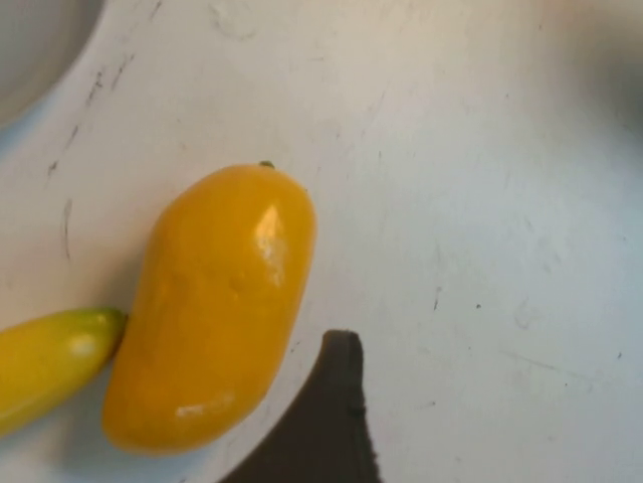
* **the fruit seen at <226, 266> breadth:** 5.9 centimeters
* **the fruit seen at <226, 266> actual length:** 11.1 centimeters
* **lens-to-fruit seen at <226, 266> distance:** 21.4 centimeters
